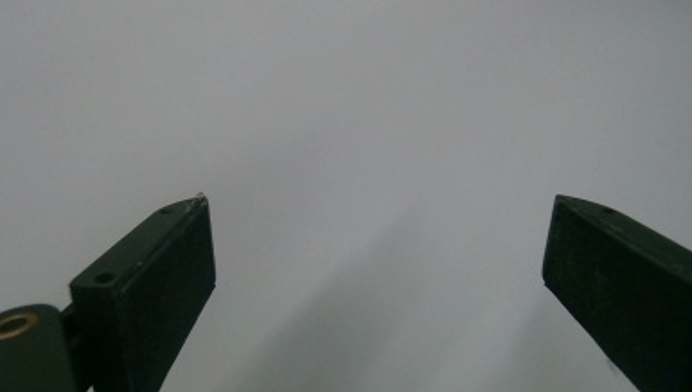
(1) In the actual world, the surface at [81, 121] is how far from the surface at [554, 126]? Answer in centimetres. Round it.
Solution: Approx. 25 centimetres.
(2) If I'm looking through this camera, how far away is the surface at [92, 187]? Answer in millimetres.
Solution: Approx. 178 millimetres.
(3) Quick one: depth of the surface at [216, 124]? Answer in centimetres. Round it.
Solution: Approx. 20 centimetres.
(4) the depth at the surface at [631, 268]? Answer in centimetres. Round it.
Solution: Approx. 7 centimetres.
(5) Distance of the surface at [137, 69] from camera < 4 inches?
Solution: No.
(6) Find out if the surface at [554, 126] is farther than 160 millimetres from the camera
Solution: Yes.
